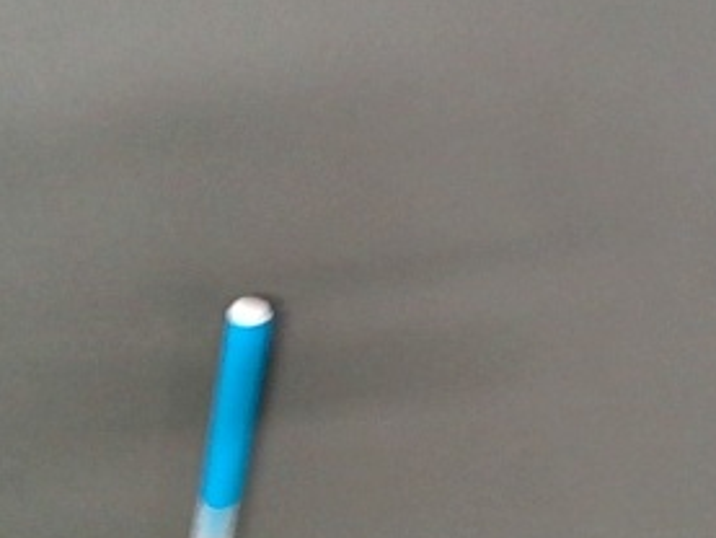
- What depth does the camera see the point at (303,451) at?
(A) 41.9 cm
(B) 76.3 cm
(C) 253.1 cm
(D) 138.9 cm
- (A)
- What depth does the camera see the point at (104,505) at?
(A) 378.4 cm
(B) 90.9 cm
(C) 185.4 cm
(D) 44.5 cm
- (D)
- What depth does the camera see the point at (47,384) at?
(A) 30.0 cm
(B) 42.1 cm
(C) 59.0 cm
- (B)
- What depth does the camera see the point at (389,32) at?
(A) 66.5 cm
(B) 33.9 cm
(C) 17.3 cm
- (B)
- What depth does the camera see the point at (445,104) at?
(A) 34.7 cm
(B) 18.6 cm
- (A)
- What depth does the camera see the point at (474,303) at?
(A) 68.3 cm
(B) 123.2 cm
(C) 37.8 cm
(D) 21.0 cm
- (C)
